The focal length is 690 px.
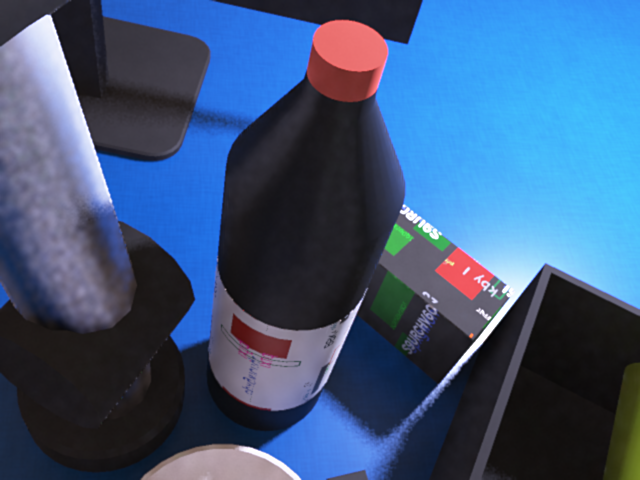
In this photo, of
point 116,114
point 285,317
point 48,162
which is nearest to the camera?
point 48,162

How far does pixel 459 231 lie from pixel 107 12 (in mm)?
428

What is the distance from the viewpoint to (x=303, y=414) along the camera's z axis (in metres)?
0.496

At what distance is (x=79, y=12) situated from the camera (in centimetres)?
56.4

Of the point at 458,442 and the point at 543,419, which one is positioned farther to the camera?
the point at 543,419

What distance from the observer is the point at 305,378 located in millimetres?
430

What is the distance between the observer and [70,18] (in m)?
0.570

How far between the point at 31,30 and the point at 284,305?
0.568ft

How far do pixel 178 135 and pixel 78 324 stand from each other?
0.313 meters

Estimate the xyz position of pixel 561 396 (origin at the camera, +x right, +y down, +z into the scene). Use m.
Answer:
(0.192, 0.124, 0.550)

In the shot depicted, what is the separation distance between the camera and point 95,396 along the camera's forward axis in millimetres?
356

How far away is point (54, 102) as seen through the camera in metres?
0.265

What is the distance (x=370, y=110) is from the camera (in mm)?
288

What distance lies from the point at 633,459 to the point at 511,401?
143mm

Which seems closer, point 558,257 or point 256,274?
point 256,274

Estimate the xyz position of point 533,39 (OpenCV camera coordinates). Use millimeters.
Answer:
(254, -239, 825)

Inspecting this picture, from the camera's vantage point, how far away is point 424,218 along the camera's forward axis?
25.03 inches
